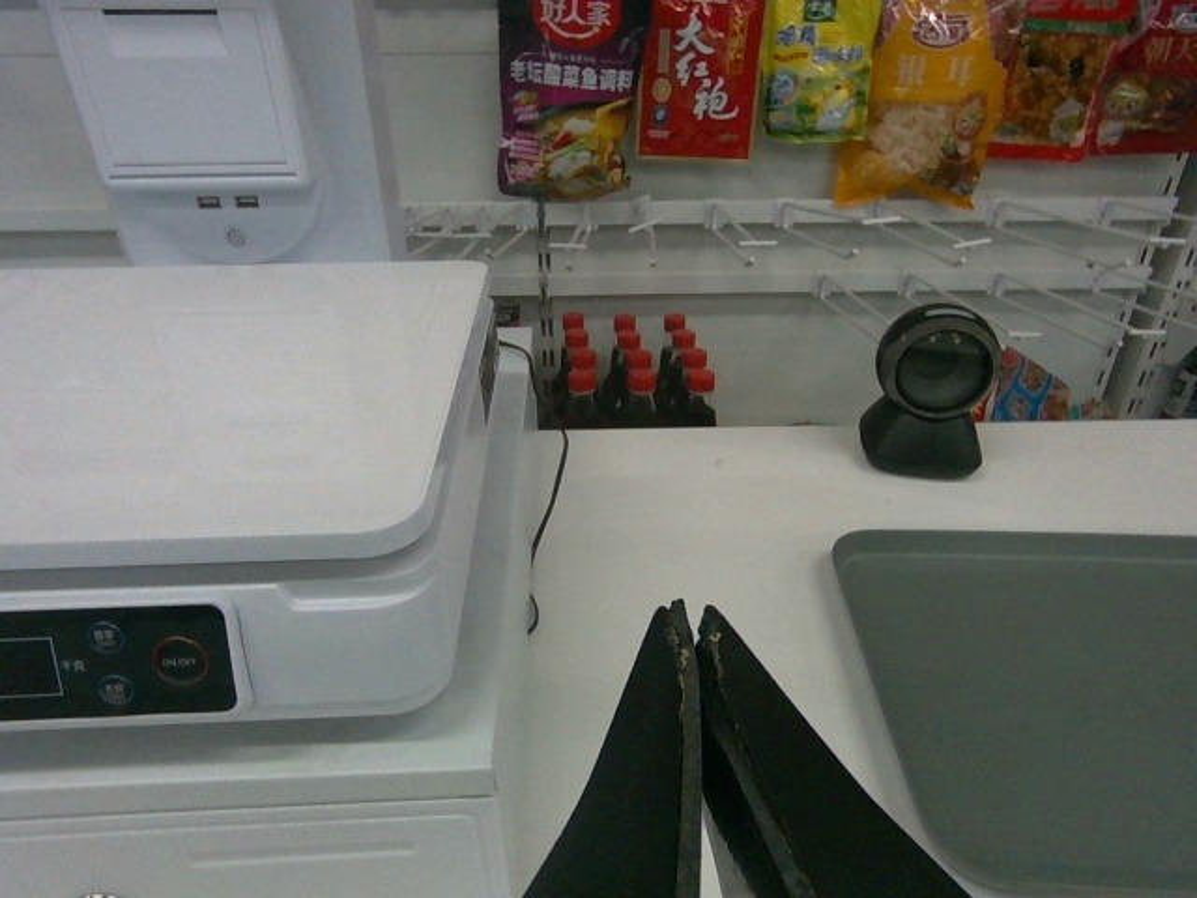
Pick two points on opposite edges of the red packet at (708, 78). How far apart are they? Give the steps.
Real size ≈ 13.8 cm
Edge pixels: (644, 73), (756, 82)
Size in the image = √((756 − 644)² + (82 − 73)²) = 112 px
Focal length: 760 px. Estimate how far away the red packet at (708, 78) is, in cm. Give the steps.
Distance = focal length × real size ÷ size in the image = 760 × 13.8 ÷ 112 = 93.6 cm
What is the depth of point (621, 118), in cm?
91.8
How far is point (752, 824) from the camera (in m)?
0.074
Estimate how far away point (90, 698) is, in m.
0.230
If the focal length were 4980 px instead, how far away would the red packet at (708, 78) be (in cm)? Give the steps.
Distance = focal length × real size ÷ size in the image = 4980 × 13.8 ÷ 112 = 613.6 cm
